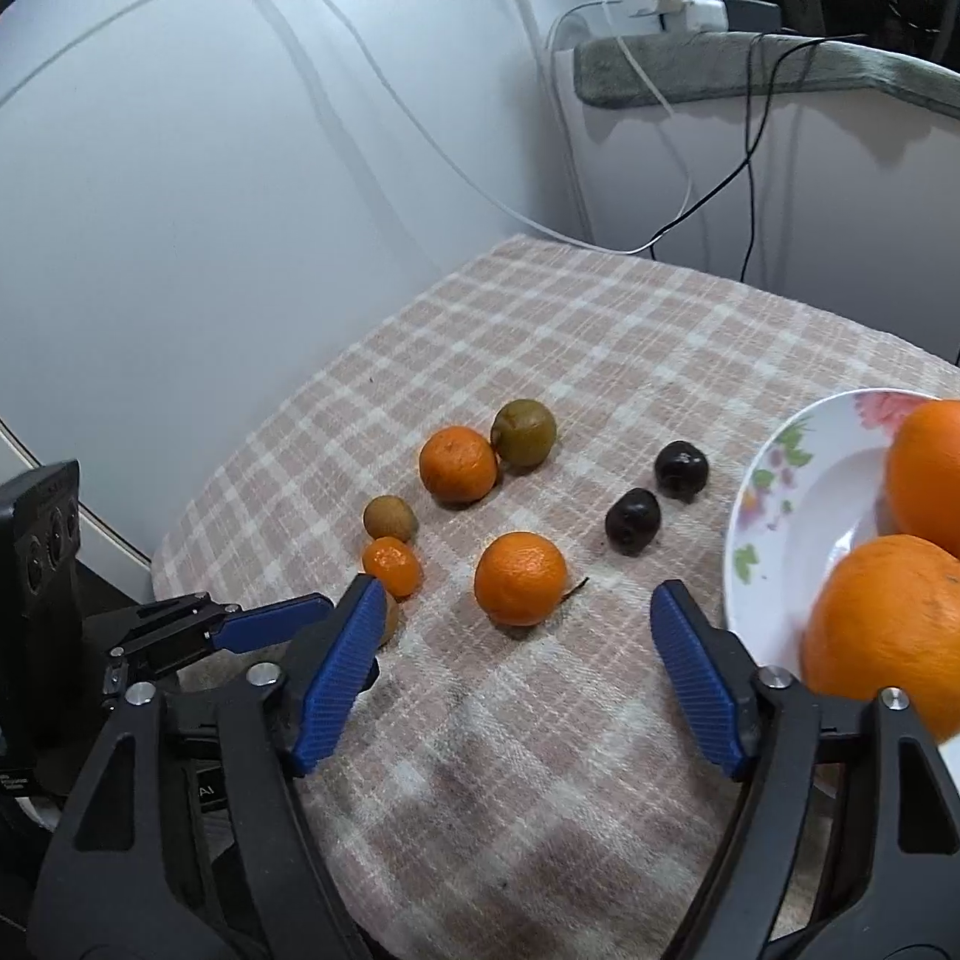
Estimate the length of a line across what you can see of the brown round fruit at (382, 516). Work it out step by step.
Actual span: about 2.7 cm
Edges: (362, 514), (416, 520)
Apparent span = sqrt((416 - 362)^2 + (520 - 514)^2) = 54 px
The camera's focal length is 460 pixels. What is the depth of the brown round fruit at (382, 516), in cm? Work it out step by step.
Distance from the camera = focal length * actual span / apparent span = 460 * 2.7 / 54 = 23.0 cm
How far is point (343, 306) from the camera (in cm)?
36.6
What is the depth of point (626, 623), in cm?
16.7
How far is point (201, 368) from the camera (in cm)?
29.5
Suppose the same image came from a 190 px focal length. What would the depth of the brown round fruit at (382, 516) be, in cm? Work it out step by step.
Distance from the camera = focal length * actual span / apparent span = 190 * 2.7 / 54 = 9.5 cm
